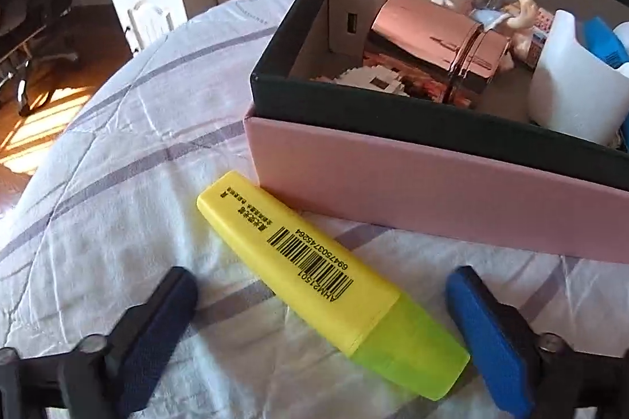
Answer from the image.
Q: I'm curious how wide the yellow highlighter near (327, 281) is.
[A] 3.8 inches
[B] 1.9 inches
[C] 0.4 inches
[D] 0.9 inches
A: [D]
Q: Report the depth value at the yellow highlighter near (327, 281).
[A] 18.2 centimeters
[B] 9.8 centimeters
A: [B]
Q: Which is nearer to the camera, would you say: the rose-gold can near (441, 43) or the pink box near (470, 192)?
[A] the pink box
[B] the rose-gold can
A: [A]
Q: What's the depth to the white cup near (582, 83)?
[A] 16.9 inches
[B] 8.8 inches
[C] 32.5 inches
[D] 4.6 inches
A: [D]
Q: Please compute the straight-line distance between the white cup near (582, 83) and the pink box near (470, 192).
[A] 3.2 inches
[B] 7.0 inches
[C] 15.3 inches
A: [A]
